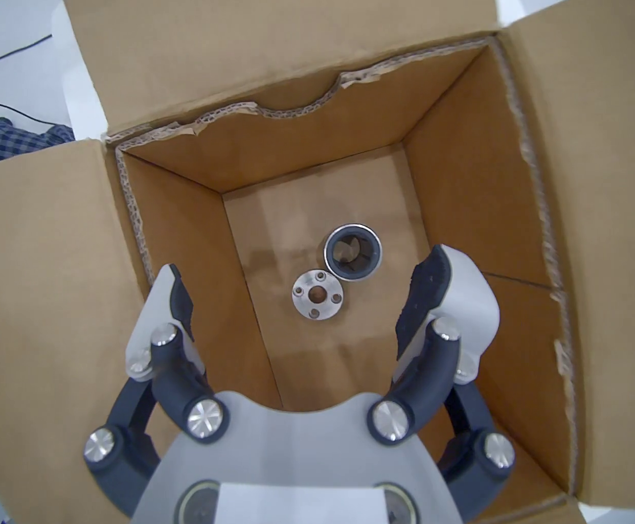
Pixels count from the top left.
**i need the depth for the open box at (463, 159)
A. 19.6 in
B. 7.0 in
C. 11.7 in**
B. 7.0 in

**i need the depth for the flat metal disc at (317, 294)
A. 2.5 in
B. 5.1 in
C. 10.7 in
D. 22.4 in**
C. 10.7 in

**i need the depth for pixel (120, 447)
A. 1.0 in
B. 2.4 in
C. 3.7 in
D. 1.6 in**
B. 2.4 in

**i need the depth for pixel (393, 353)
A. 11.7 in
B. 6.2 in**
A. 11.7 in

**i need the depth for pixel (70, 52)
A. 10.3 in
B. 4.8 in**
A. 10.3 in

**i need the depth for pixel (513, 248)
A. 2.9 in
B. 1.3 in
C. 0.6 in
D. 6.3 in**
D. 6.3 in

